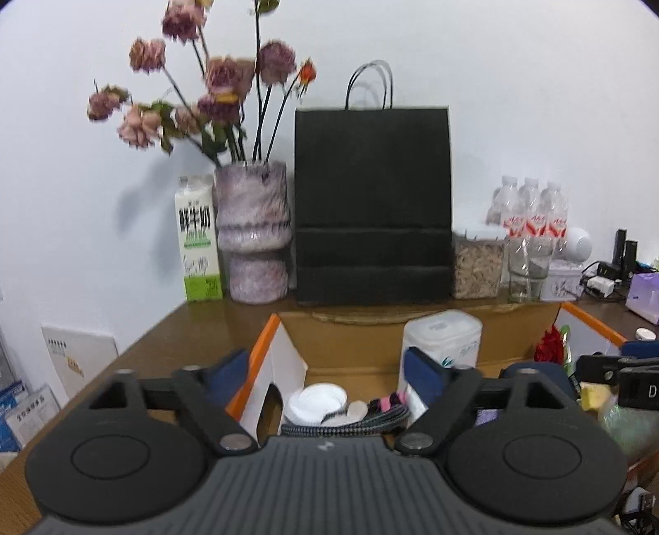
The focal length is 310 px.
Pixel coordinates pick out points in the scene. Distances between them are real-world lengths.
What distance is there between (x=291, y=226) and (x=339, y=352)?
29.2 cm

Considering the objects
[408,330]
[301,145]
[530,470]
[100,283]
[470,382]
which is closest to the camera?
[530,470]

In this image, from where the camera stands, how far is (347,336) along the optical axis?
30.5cm

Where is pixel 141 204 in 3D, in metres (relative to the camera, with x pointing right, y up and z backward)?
(-0.444, 0.153, -0.621)

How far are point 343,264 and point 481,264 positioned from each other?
245 millimetres

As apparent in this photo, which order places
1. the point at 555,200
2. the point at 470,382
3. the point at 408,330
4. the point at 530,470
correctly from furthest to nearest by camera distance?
the point at 555,200
the point at 408,330
the point at 470,382
the point at 530,470

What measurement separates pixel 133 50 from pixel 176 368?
0.497 metres

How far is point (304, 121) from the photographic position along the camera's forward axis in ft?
1.533

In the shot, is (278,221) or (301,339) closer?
(301,339)

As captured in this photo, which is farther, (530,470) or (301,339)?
(301,339)

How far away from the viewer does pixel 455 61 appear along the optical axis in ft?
1.648

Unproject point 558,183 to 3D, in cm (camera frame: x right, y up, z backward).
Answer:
(52.5, 19.7, -54.4)

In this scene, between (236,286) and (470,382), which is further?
(236,286)

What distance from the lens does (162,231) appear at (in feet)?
2.079

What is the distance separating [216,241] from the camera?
0.538m

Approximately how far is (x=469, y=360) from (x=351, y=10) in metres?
0.678

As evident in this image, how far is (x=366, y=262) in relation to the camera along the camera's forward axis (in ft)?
1.652

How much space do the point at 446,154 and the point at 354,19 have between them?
36.9cm

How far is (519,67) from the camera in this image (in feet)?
1.595

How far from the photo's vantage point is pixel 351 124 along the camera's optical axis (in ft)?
1.520

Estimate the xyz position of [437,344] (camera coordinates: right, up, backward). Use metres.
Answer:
(0.081, -0.057, -0.216)

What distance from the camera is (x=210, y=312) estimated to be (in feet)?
1.641

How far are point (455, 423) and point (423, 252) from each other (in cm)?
44.8
